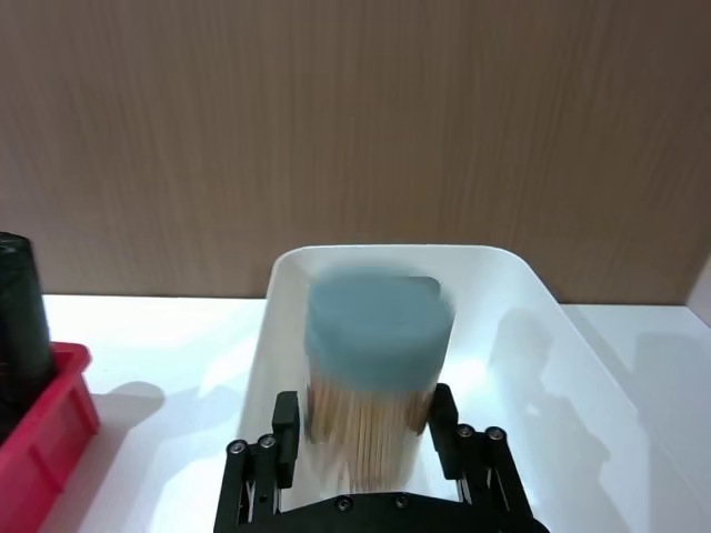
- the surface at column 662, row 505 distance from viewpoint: 19.0 centimeters.
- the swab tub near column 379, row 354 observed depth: 11.7 centimeters.
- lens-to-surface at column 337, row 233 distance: 44.6 centimeters.
